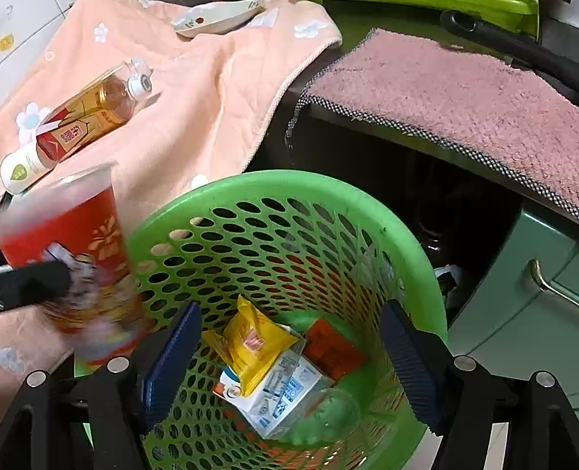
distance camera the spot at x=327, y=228 around 25.4 centimeters
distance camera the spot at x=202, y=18 around 51.9 centimeters
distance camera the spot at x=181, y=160 around 31.4 centimeters
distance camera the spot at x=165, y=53 around 43.4 centimeters
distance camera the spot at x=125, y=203 around 28.5 centimeters
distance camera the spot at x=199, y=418 around 27.7 centimeters
